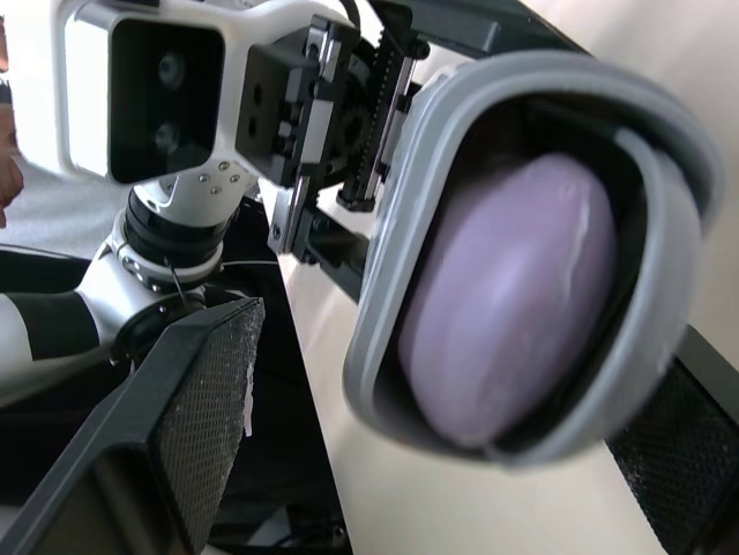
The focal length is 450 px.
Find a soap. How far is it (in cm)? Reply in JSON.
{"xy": [509, 301], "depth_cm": 5.4}
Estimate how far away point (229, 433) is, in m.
0.080
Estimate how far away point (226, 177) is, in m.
0.214
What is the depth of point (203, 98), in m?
0.118
